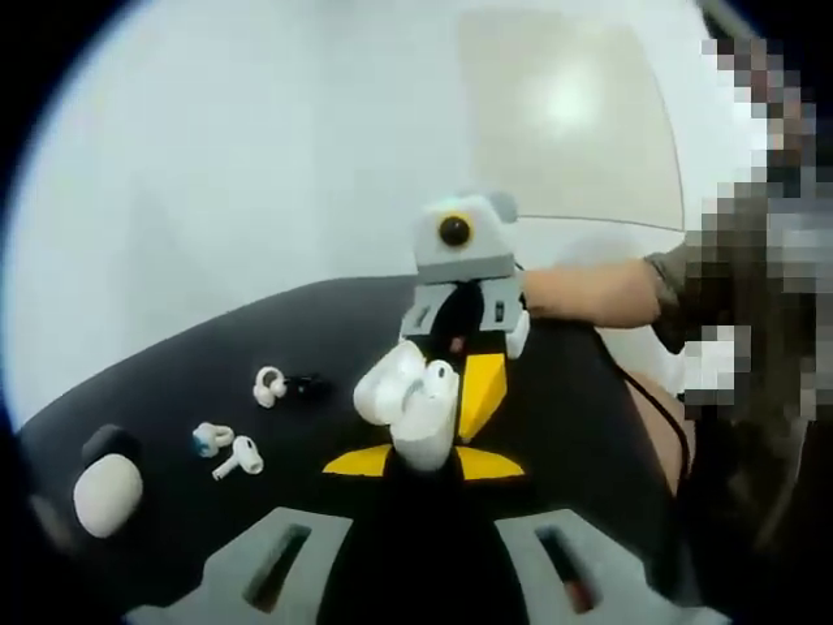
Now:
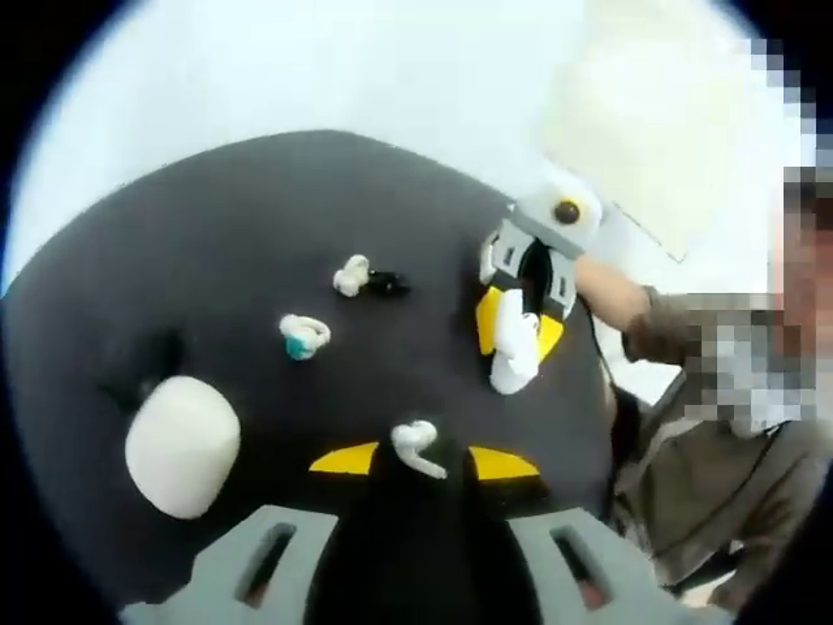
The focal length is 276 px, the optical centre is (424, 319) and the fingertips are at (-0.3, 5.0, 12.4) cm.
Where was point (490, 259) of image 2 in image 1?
[401, 332]
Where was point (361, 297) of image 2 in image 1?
[281, 406]
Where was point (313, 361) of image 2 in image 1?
[217, 459]
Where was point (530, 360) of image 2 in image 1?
[431, 415]
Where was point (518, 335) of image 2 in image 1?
[390, 392]
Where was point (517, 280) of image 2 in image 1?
[429, 336]
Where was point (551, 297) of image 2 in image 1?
[481, 330]
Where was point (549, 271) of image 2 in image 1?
[481, 306]
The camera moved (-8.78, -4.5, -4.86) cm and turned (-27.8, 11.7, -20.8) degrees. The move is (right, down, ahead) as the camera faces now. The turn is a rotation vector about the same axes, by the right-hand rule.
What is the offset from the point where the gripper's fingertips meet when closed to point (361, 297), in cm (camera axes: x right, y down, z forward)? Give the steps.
Match in image 1: (281, 406)
Lens distortion: too large to triangulate
Estimated depth ≈ 19.1 cm
Right of the camera ≈ -4.5 cm
Down from the camera ≈ -1.6 cm
Offset = (right, down, depth) − fingertips = (-4.5, -1.6, 19.1) − (-0.3, 5.0, 12.4) = (-4.2, -6.6, 6.7) cm
Would closing now pinch that exact spot? no
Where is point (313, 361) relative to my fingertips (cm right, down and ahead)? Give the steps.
Match in image 1: (217, 459)
Lens distortion: too large to triangulate
Estimated depth ≈ 14.3 cm
Right of the camera ≈ -6.2 cm
Down from the camera ≈ 2.3 cm
Offset = (right, down, depth) − fingertips = (-6.2, 2.3, 14.3) − (-0.3, 5.0, 12.4) = (-5.9, -2.7, 1.9) cm
Would closing now pinch that exact spot? no
